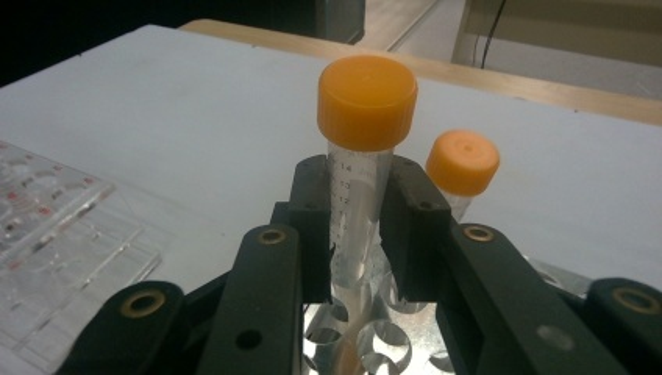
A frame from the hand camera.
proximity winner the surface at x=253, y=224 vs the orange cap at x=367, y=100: the orange cap at x=367, y=100
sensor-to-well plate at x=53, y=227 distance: 6.1 inches
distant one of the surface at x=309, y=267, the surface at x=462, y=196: the surface at x=462, y=196
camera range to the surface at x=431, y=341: 4.3 inches
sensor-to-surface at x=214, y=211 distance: 10.0 inches
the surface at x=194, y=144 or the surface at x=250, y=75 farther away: the surface at x=250, y=75
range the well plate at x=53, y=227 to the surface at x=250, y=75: 11.6 inches
